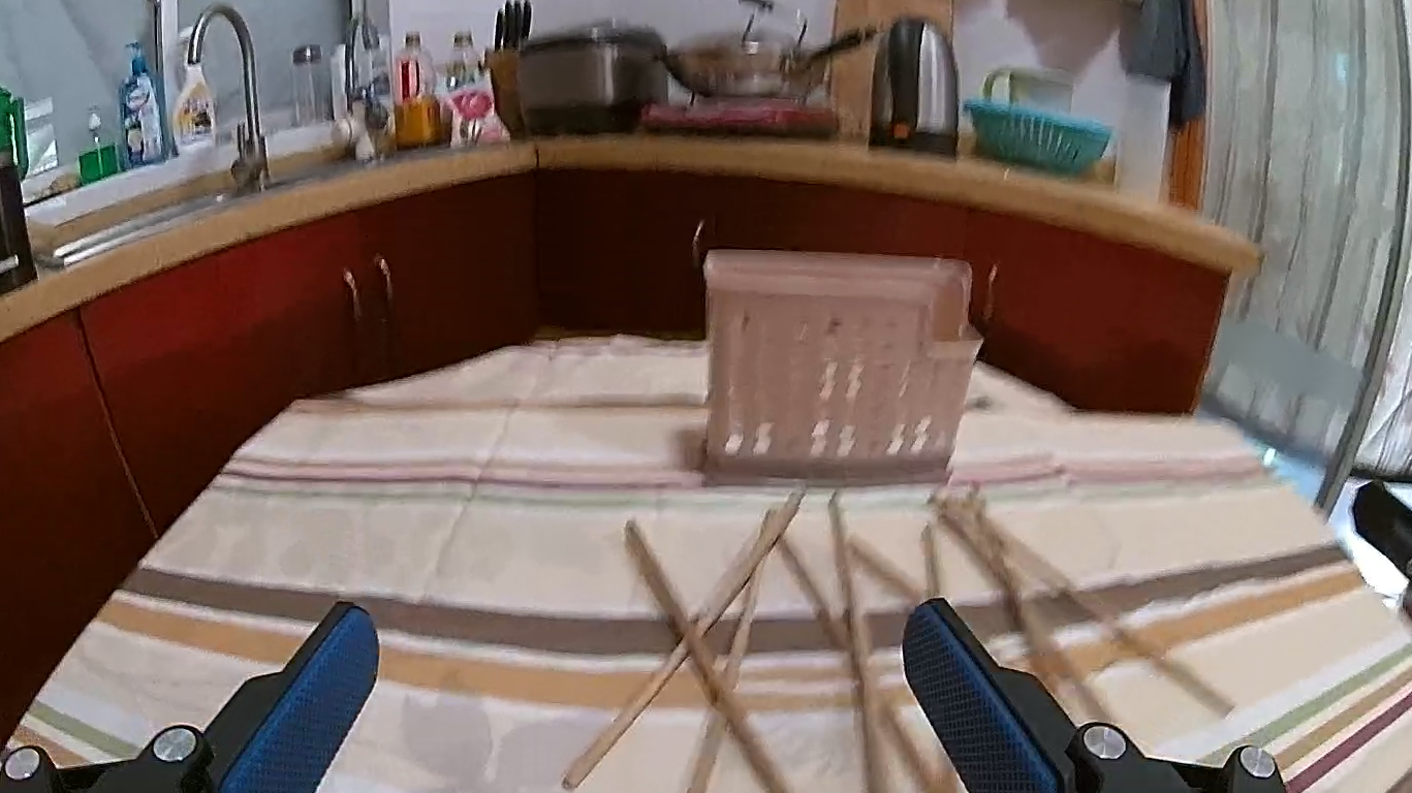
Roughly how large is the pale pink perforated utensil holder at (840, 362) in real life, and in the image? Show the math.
True size ≈ 15.5 cm
Edges: (840, 479), (844, 255)
Apparent size = √((844 − 840)² + (479 − 255)²) = 224 px
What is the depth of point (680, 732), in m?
0.266
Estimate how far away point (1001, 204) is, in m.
0.671
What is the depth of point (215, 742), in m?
0.067
